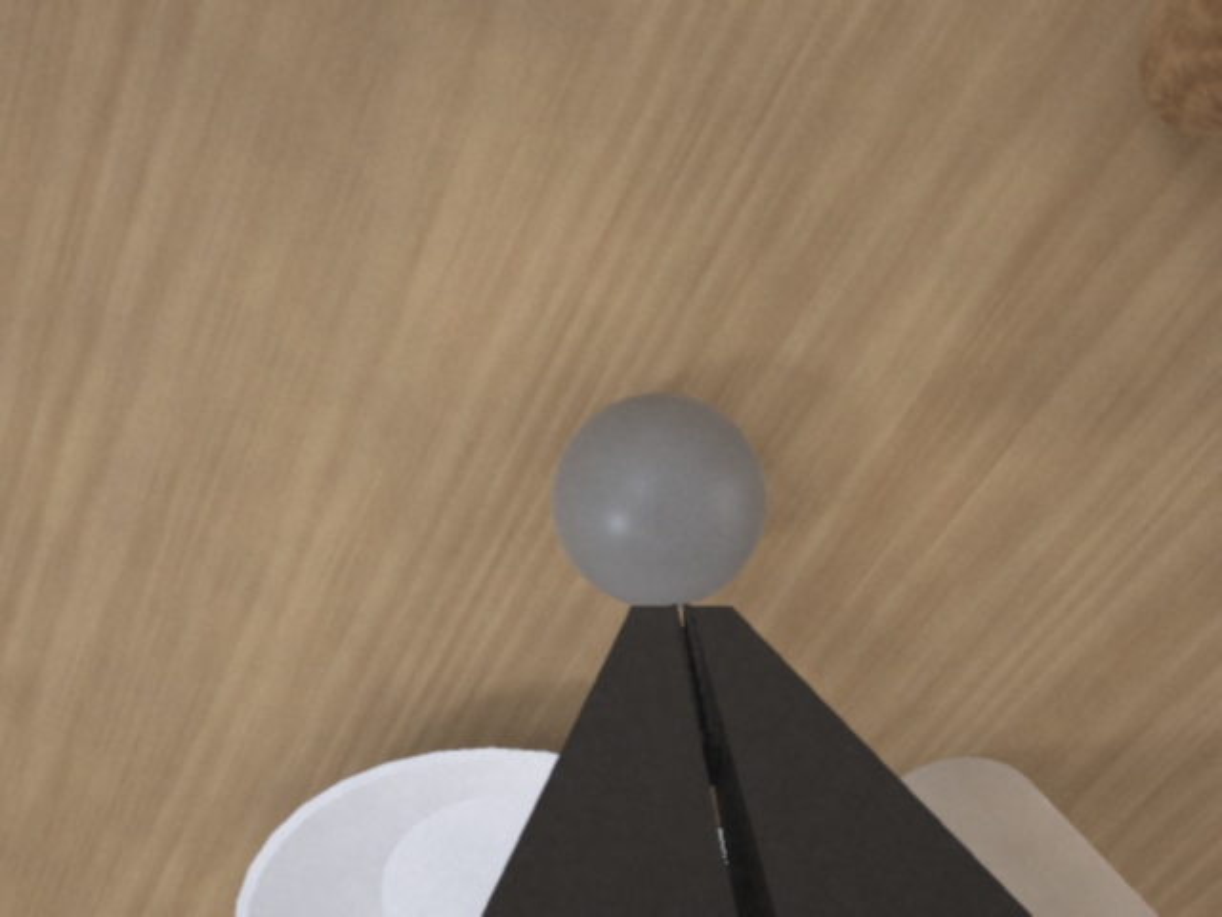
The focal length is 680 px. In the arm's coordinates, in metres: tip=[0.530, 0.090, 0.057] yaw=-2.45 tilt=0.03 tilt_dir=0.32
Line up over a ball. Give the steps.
Ball: at (659, 499)
Going straight down, the gripper lands at: (668, 541)
Error right in the picture ≈ -0.002 m
Error up in the picture ≈ 0.007 m
Picture right, in the arm's axes = (cos(yaw), sin(yaw)) = (cos(-2.45), sin(-2.45)) = (-0.770, -0.638)
Picture up, in the arm's axes = (-sin(yaw), cos(yaw)) = (0.638, -0.770)
Move = error right × picture right + error up × picture up = -0.002 × (-0.770, -0.638) + 0.007 × (0.638, -0.770) = (0.006, -0.004) m
Target = tip + move = (0.530, 0.090) + (0.006, -0.004) = (0.536, 0.086) m
Distance to move = √(0.006² + (-0.004)²) = 0.007 m
Already lined up (within 0.02 m)? 0.007 < 0.02, so yes
